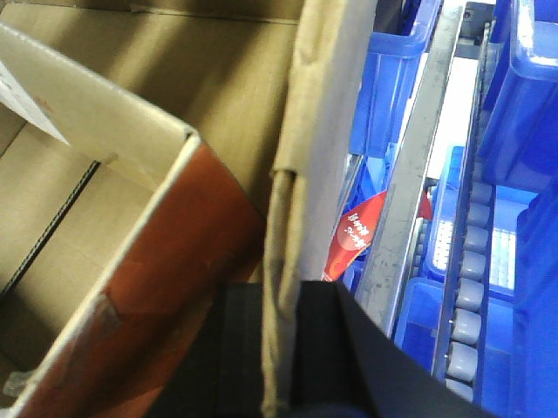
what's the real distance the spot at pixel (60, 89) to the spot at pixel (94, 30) The segment joining the spot at pixel (60, 89) and the spot at pixel (94, 30) has a length of 196 mm.
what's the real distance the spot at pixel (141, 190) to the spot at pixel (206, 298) The segment joining the spot at pixel (141, 190) and the spot at pixel (206, 298) has a length of 128 mm.
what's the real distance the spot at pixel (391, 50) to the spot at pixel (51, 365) The segment joining the spot at pixel (391, 50) and the spot at pixel (51, 365) has a length of 380 mm.
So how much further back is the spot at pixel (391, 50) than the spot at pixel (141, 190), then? Seen from the camera, the spot at pixel (391, 50) lies further off than the spot at pixel (141, 190) by about 104 mm.
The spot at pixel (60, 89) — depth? In this image, the depth of the spot at pixel (60, 89) is roughly 209 mm.
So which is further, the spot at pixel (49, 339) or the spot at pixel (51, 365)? Between the spot at pixel (49, 339) and the spot at pixel (51, 365), the greater distance from the camera belongs to the spot at pixel (49, 339).
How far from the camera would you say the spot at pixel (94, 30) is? Measured from the camera, the spot at pixel (94, 30) is 373 mm away.
